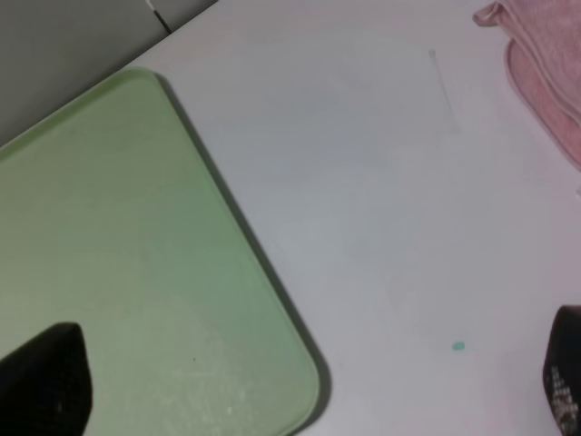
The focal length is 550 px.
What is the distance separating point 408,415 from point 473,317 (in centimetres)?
8.6

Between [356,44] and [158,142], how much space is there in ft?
0.749

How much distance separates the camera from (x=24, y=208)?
1.987 feet

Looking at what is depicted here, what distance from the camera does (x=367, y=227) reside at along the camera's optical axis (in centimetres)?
47.1

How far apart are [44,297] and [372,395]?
0.333 metres

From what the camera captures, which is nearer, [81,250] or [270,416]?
[270,416]

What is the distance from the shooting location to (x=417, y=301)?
430 millimetres

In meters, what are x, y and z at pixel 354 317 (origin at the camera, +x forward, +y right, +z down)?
(0.440, 0.051, 0.083)

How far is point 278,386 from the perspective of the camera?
433 mm

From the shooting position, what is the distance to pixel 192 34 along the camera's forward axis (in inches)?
25.18

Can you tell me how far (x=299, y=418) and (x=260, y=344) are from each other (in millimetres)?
66

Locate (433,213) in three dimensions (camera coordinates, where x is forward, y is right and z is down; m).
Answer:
(0.455, 0.118, 0.001)

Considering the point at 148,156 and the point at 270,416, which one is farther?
the point at 148,156

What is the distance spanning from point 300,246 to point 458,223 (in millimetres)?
133

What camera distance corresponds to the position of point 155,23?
24.58 inches

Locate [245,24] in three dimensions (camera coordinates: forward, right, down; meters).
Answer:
(0.619, -0.049, -0.209)

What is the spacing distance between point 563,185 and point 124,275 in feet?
1.269

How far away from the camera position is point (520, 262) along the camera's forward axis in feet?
1.369

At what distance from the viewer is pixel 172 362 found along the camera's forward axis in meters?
0.469

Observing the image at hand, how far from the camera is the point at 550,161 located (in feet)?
1.430

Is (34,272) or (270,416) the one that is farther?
(34,272)
